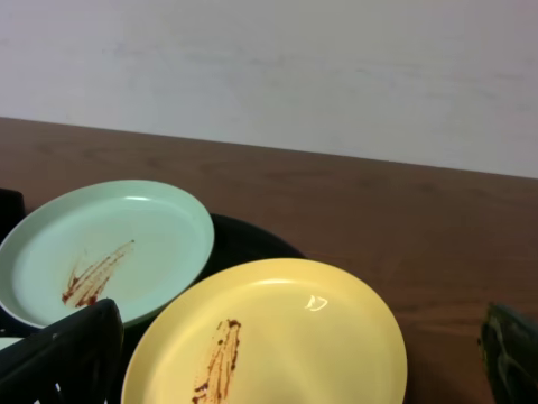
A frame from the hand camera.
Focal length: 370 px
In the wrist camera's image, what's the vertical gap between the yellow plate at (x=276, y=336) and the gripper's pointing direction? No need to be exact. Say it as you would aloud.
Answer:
down one hundred thirty-six millimetres
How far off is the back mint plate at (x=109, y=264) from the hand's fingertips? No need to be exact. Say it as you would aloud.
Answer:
two hundred ninety-two millimetres
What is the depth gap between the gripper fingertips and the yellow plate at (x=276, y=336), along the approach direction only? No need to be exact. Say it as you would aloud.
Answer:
one hundred thirty-six millimetres
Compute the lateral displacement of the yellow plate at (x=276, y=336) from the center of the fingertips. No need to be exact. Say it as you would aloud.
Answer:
left sixteen millimetres
